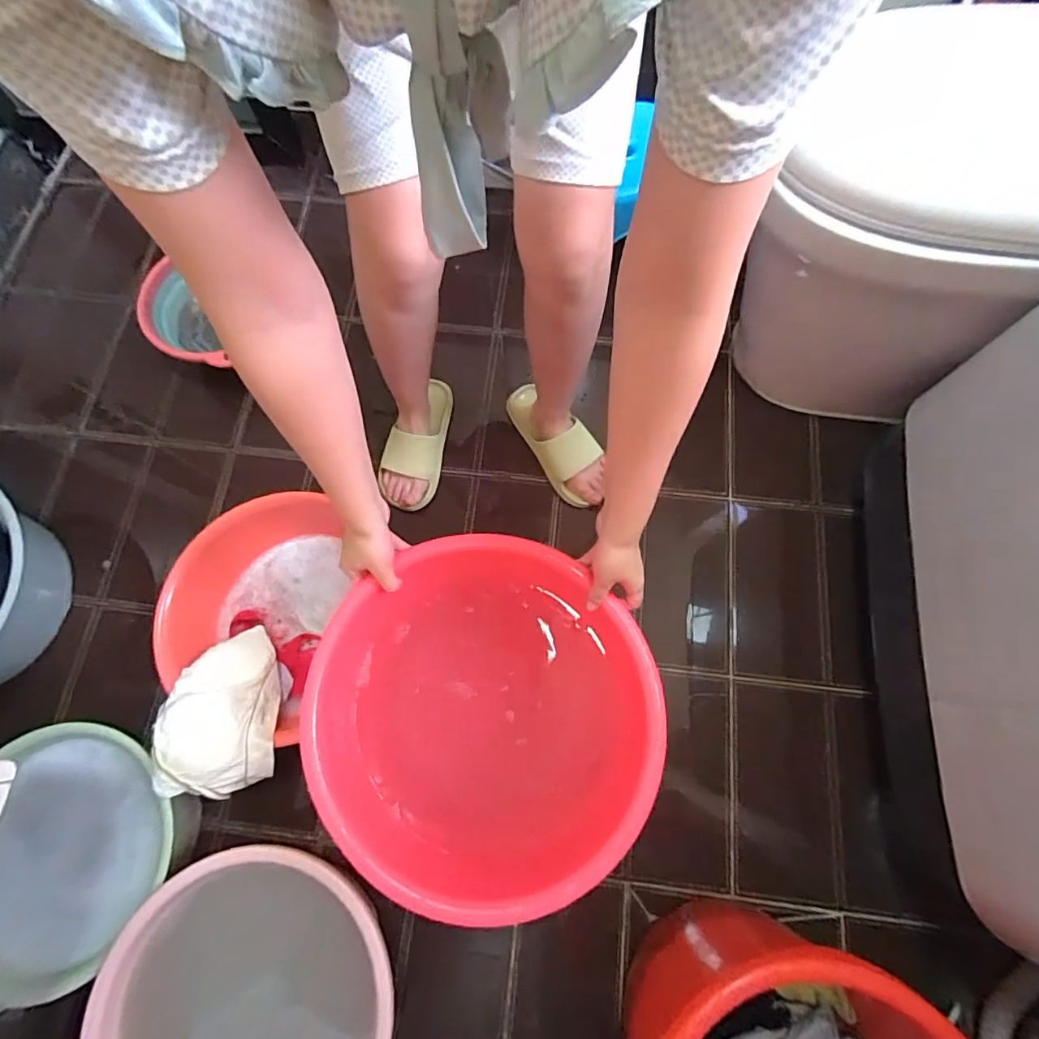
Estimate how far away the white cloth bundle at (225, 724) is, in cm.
72.9
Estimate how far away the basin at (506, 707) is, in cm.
57.5
